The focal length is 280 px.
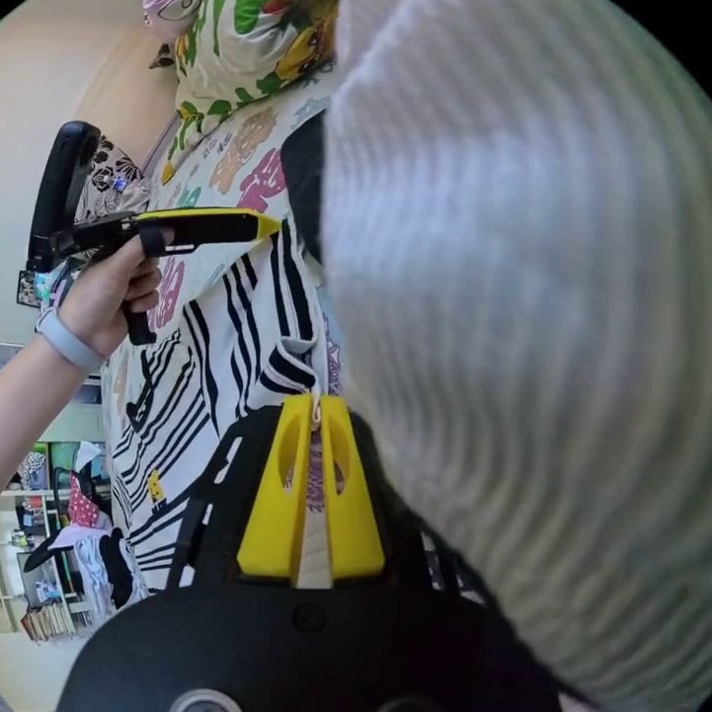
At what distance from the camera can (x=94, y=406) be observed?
5.610 ft

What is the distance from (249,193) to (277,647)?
38.2cm

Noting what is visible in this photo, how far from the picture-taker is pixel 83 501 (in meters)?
0.690

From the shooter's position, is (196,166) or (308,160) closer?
(308,160)

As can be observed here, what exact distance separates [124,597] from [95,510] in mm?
591

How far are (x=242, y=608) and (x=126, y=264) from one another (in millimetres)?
236

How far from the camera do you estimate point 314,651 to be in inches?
1.18

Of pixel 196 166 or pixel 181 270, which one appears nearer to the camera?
pixel 181 270

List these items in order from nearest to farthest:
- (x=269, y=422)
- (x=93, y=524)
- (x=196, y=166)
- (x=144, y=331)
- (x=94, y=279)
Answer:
(x=269, y=422), (x=94, y=279), (x=144, y=331), (x=196, y=166), (x=93, y=524)

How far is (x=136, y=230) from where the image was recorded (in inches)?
6.59

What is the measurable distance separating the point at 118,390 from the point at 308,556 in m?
0.729

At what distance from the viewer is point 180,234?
0.625ft

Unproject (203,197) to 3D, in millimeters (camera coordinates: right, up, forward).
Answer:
(-246, 284, 398)

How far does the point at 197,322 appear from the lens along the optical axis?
0.940 feet

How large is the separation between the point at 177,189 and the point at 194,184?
146mm

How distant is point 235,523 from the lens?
5.7cm

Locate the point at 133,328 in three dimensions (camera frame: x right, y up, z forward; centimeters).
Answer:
(-20.1, 3.4, 20.6)

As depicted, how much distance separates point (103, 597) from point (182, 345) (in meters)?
0.769

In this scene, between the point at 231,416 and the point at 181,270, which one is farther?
the point at 181,270

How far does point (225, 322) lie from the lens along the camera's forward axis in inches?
9.93

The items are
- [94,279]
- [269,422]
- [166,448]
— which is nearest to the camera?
[269,422]

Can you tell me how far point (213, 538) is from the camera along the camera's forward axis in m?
0.052

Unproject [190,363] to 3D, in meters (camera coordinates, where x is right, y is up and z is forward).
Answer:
(-0.189, -0.004, 0.284)
